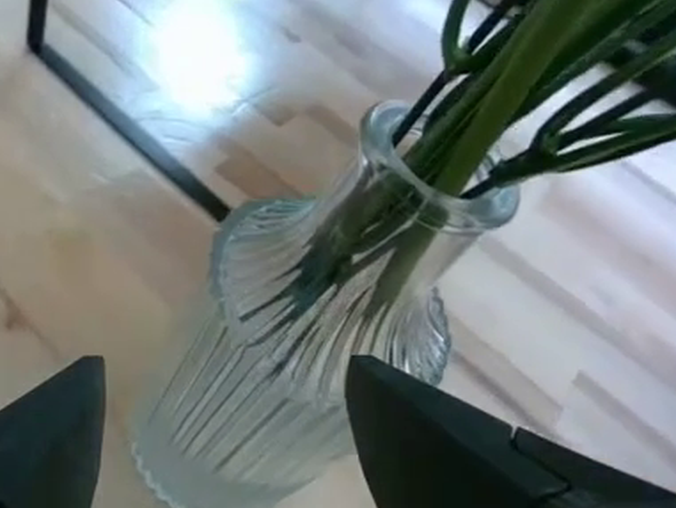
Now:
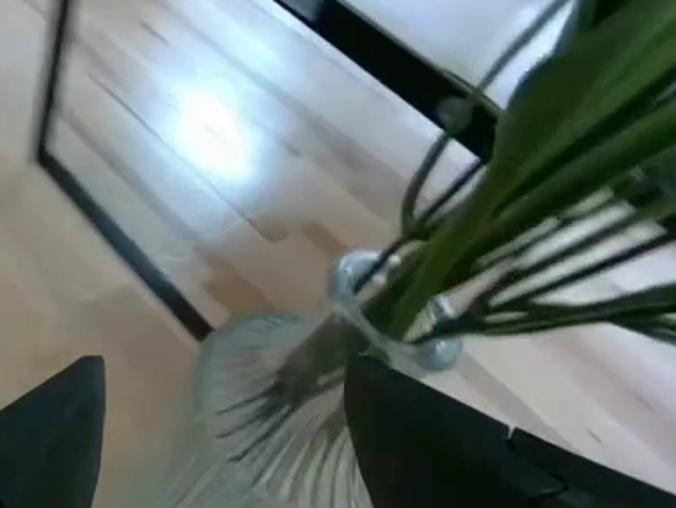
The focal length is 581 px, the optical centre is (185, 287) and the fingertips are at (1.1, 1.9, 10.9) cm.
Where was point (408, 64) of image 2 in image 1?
out of view
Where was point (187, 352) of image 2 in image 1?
[206, 231]
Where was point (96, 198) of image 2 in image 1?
[96, 86]
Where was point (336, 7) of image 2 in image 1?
out of view
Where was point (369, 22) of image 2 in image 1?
out of view
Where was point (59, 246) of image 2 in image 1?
[64, 134]
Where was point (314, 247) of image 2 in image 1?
[323, 129]
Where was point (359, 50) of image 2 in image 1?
out of view
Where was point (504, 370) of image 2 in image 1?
[518, 240]
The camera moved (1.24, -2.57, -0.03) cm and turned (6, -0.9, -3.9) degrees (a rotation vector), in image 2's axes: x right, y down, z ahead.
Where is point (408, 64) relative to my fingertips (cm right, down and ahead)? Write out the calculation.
Same point in image 1: out of view, so can't triangulate
Depth ≈ 15.4 cm
Right of the camera = (x − centre x) × depth ÷ focal length = (408 − 185) × 15.4 ÷ 581 = 5.9 cm
Down from the camera = (y − centre y) × depth ÷ focal length = (64 − 287) × 15.4 ÷ 581 = -5.9 cm
From the fingertips = (right, down, depth) − fingertips = (5.9, -5.9, 15.4) − (1.1, 1.9, 10.9) = (4.8, -7.8, 4.5) cm
Between the fingers? no
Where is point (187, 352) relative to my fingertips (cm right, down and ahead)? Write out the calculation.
Same point in image 1: (206, 231)
Lens distortion: small
Without the rotation = (206, 231) rotated by (-6, 0.9, 3.9) degrees = (217, 294)
Shift in y = 294 − 352 = -58 px
Pixels from centre = 294 − 287 = 7 px
Depth = (focal length × move down − pixels from centre × move ahead) ÷ shift = (581 × (-2.57) − 7 × (-0.03)) ÷ (-58) = (-1493.17 − (-0.21)) ÷ (-58) = -1492.96 ÷ (-58) = 25.7 cm
Right of the camera = (x − centre x) × depth ÷ focal length = (187 − 185) × 25.7 ÷ 581 = 0.1 cm
Down from the camera = (y − centre y) × depth ÷ focal length = (352 − 287) × 25.7 ÷ 581 = 2.9 cm
From the fingertips = (right, down, depth) − fingertips = (0.1, 2.9, 25.7) − (1.1, 1.9, 10.9) = (-1.0, 1.0, 14.8) cm
Between the fingers? no
